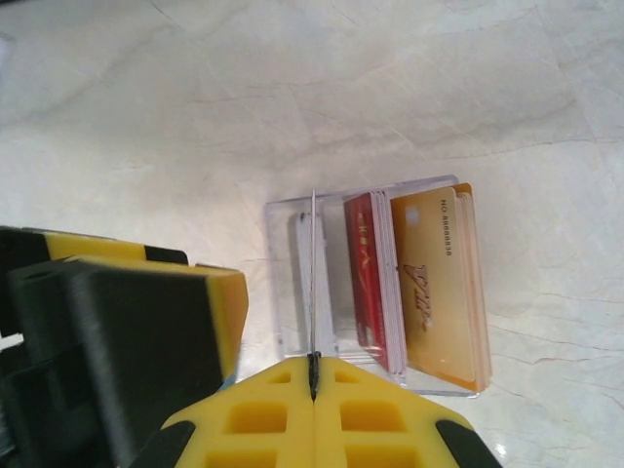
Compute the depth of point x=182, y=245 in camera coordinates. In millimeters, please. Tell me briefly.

Point x=182, y=245 lies at roughly 276 millimeters from the camera.

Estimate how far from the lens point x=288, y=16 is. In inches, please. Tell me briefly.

Point x=288, y=16 appears at a camera distance of 10.0 inches.

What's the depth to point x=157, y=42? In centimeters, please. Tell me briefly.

The camera is separated from point x=157, y=42 by 27.6 centimeters.

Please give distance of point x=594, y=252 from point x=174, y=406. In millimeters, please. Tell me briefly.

A straight line from point x=594, y=252 to point x=174, y=406 would be 232 millimeters long.

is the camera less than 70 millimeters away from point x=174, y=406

no

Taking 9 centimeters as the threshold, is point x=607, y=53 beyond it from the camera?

yes

